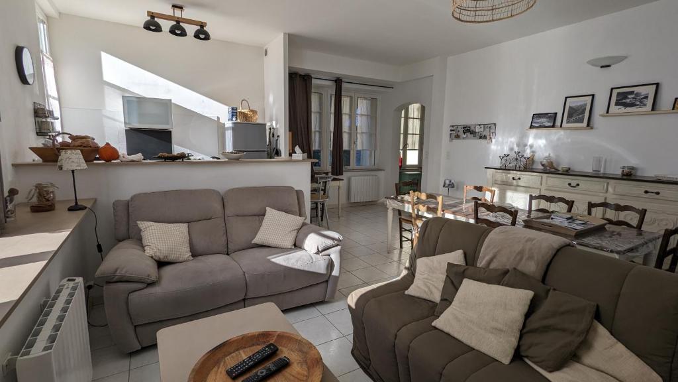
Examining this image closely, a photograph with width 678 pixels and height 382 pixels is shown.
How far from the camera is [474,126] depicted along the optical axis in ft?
17.4

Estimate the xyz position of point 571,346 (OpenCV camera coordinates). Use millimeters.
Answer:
(976, 653, 1341)

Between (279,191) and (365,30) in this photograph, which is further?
(365,30)

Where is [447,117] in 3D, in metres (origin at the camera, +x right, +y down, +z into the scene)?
(1.96, -1.34, 5.77)

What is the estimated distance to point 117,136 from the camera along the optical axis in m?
4.60

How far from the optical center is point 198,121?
508 cm

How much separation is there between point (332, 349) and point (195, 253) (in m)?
1.37

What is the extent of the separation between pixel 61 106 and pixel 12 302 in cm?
449

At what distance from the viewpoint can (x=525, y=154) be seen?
15.3 feet

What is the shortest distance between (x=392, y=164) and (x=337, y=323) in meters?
5.34

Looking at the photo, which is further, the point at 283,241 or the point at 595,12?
the point at 595,12

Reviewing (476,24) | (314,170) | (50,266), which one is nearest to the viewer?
(50,266)

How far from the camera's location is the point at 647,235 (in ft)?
7.26

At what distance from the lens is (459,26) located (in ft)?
13.8

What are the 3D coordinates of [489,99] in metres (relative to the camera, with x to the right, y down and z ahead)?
(2.41, -1.47, 5.09)

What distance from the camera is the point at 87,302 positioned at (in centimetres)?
257

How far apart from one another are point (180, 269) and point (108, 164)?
123 centimetres

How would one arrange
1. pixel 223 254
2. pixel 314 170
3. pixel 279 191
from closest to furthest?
1. pixel 223 254
2. pixel 279 191
3. pixel 314 170

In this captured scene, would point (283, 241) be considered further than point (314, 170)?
No

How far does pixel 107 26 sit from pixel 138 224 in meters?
3.59

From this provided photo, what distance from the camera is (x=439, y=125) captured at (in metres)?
5.88

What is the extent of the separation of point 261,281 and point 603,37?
4.82 metres

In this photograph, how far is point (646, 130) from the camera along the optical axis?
11.8 ft
